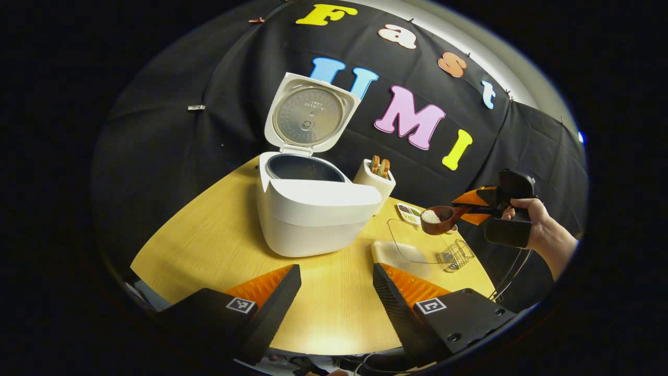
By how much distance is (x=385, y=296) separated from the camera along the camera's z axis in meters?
0.100

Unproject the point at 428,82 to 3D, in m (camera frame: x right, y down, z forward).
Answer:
(0.498, -0.657, 0.589)

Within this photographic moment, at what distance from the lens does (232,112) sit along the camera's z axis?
600 mm

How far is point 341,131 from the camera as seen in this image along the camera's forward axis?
485 millimetres

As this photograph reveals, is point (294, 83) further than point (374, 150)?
No

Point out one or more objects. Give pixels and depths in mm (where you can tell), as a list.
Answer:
- wire basket [456, 256]
- clear container [417, 243]
- white rice cooker [308, 214]: 244 mm
- wooden spoon [437, 218]

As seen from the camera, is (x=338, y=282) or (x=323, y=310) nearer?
(x=323, y=310)

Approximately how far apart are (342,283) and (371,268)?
9.9cm

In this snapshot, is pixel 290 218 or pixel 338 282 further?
pixel 338 282

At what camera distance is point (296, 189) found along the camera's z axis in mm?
243

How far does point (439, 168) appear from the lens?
819mm

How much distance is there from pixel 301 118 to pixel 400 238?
53.2 cm

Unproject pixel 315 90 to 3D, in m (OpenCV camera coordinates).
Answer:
(-0.049, -0.297, 0.357)

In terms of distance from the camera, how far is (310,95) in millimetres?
365

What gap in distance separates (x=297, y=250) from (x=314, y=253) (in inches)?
1.79

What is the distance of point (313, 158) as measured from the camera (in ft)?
1.582

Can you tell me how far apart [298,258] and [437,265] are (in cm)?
45.1

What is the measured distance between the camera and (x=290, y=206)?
23.0 cm
